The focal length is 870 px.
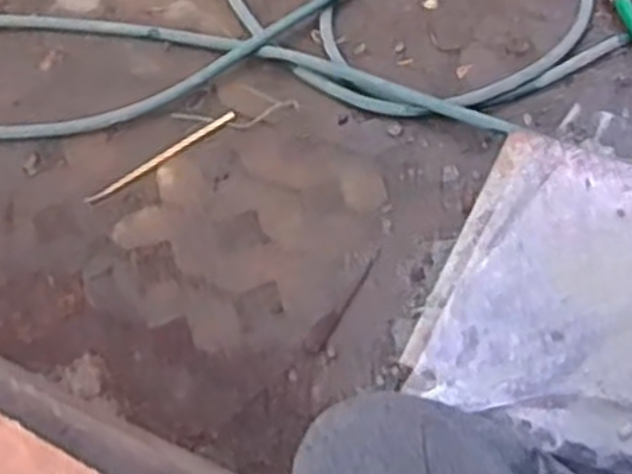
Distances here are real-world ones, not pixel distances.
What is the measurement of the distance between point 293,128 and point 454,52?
24.1 centimetres

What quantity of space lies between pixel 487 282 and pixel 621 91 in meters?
0.343

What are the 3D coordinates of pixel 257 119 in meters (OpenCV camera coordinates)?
(-0.073, -0.157, 1.179)

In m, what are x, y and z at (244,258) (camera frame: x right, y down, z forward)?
(-0.080, 0.024, 1.095)

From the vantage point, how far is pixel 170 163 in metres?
1.183

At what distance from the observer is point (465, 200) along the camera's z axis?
105.1cm

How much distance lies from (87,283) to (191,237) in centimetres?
13.2

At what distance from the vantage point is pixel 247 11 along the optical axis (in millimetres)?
1269

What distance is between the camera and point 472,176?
1.066m

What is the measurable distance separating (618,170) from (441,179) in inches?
8.92

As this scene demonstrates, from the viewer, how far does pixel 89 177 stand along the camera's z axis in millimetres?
1209

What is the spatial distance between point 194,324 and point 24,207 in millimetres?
303

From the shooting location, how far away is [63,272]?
1152 millimetres

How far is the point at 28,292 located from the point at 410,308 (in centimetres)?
46.9

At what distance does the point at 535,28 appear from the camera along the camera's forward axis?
1.147 metres

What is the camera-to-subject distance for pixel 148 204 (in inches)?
45.87

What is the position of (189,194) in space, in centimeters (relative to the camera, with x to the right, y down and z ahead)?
(-15.3, -5.6, 115.5)

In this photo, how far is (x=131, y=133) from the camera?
1223mm
